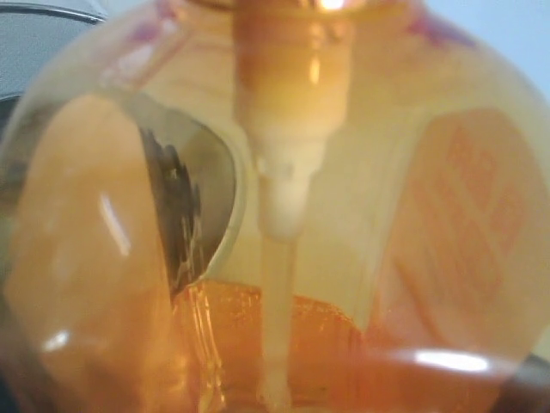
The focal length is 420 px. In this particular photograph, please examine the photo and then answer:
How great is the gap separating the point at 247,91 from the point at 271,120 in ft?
0.113

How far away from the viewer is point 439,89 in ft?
1.233

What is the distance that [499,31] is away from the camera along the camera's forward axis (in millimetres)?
390

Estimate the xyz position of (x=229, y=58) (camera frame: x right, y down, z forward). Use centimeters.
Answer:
(-3.7, -10.9, 35.5)

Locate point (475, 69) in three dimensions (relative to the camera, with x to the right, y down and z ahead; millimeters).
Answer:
(183, -108, 388)

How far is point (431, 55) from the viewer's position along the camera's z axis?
1.287ft

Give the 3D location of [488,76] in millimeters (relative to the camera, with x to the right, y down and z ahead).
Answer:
(194, -101, 385)

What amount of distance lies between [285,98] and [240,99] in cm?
3.6

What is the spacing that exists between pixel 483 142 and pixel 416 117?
0.192 ft

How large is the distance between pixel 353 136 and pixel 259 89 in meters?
0.082

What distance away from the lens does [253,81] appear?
34.0 cm

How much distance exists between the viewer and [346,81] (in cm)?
35.7

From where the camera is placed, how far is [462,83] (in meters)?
0.382

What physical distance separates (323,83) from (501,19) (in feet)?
0.600

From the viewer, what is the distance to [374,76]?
0.369 meters

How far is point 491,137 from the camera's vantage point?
1.171ft

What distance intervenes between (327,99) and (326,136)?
0.127 feet

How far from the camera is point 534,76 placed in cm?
38.6
